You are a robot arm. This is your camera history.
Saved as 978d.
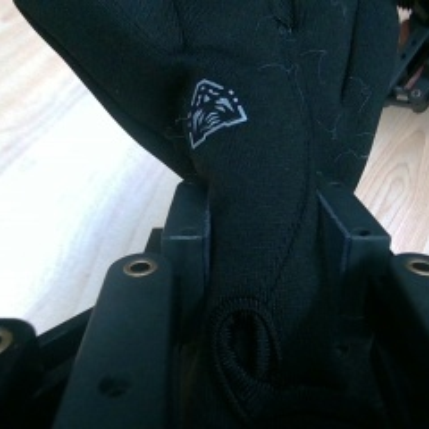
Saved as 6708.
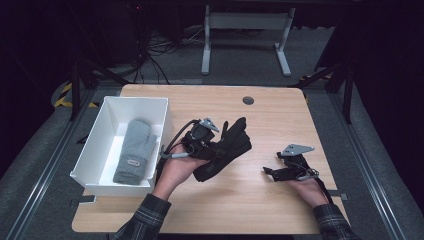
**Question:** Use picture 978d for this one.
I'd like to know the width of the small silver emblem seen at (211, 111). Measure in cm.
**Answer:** 1.4 cm.

